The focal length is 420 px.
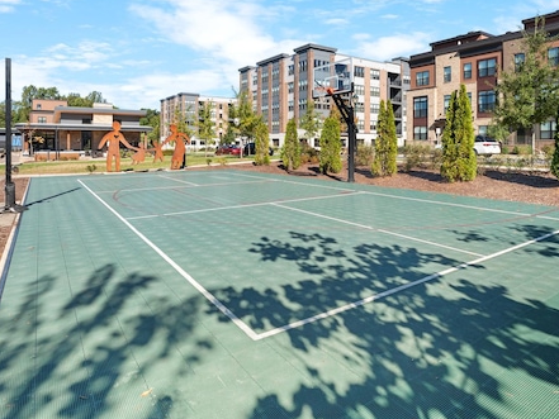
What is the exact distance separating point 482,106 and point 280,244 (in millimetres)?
44022

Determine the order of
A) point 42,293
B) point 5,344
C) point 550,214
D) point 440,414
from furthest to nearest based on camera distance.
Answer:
point 550,214 → point 42,293 → point 5,344 → point 440,414

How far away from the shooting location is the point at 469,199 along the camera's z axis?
1677 cm

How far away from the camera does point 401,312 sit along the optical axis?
18.3ft

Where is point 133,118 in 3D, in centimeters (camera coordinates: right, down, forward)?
(-2390, -1490, 6972)

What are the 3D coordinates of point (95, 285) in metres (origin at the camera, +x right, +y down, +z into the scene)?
(-2.98, 1.24, 6.80)

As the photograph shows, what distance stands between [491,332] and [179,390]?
362 centimetres

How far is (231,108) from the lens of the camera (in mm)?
52117

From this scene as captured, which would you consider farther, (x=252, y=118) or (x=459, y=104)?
(x=252, y=118)

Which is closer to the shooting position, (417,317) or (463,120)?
(417,317)

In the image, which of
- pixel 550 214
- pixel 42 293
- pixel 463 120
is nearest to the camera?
pixel 42 293

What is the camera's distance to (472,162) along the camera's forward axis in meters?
19.3

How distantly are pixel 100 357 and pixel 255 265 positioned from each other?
3787mm

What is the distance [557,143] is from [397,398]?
16106 millimetres

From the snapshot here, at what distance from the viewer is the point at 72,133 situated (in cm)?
6281

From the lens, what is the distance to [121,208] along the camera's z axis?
15323 mm

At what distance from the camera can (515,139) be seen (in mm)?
43530

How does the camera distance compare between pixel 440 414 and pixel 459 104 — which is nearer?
pixel 440 414

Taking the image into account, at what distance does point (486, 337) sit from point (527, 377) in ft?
2.77

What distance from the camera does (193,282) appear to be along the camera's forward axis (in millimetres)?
6901

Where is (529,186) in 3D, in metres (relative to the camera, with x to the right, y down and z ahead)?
(10.13, -0.91, 17.40)

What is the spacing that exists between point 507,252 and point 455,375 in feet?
18.0

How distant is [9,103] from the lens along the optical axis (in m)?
12.8
